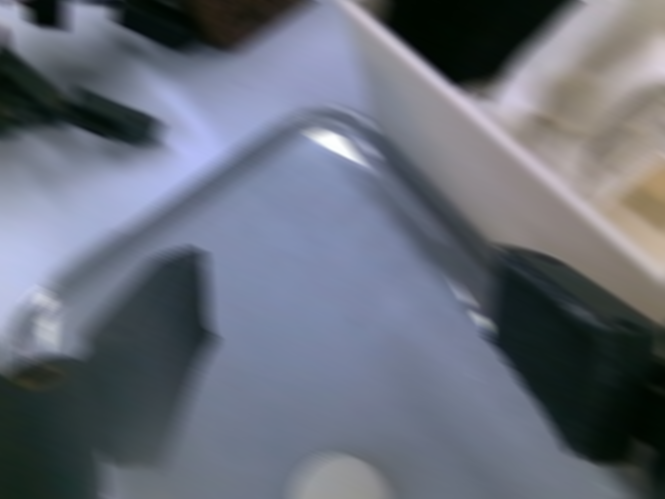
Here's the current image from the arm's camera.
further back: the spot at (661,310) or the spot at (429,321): spot at (429,321)
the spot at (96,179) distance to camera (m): 0.231
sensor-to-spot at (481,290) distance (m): 0.180
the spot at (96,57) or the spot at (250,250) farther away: spot at (96,57)
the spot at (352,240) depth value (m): 0.196
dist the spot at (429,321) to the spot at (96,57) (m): 0.245
